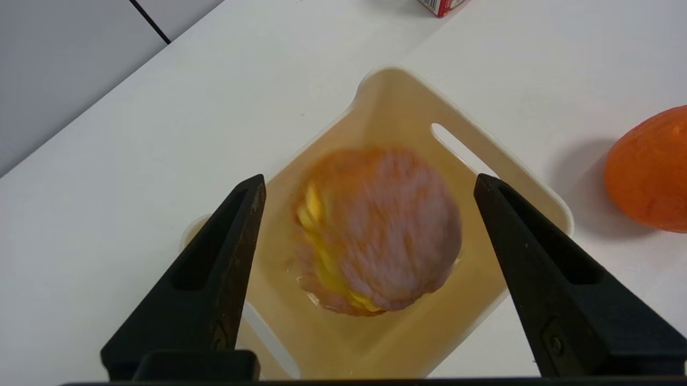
camera to the spot at pixel 489,90 distance pls
Tell me briefly.

I'd estimate 270 mm.

Is the spot at pixel 122,64 less than 480 mm away from where the picture was taken? Answer yes or no.

yes

How far away does the spot at pixel 290,108 sit from the point where this was shot? Tell me briefly.

About 284 mm.

